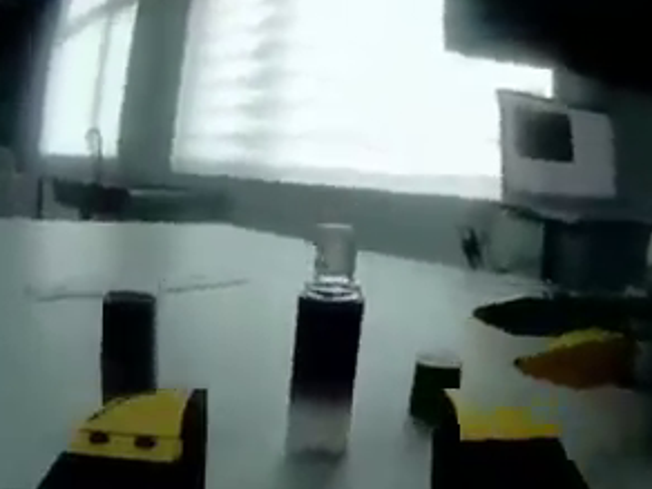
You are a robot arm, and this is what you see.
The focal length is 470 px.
1. what is distance of the cosmetic bottle at column 324, row 371 to the camera
Answer in cm. Answer in JSON.
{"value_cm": 21.5}
2. How far is it from the dark screen at column 561, row 5 over to the cosmetic bottle at column 324, row 371? Answer in cm. Answer in JSON.
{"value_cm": 100.5}
3. is the spot at pixel column 503, row 295 behind the spot at pixel column 307, row 97 depth-wise
Answer in JSON.
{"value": false}
4. Looking at this photo, what's the depth of the dark screen at column 561, row 5? Answer in cm. Answer in JSON.
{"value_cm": 85.3}
5. What's the camera depth reading for the spot at pixel column 300, row 389? Answer in cm. Answer in JSON.
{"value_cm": 21.9}
6. Tell me whether the spot at pixel column 374, row 358 is closer to the camera than the spot at pixel column 289, row 202. Answer in JSON.
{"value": true}
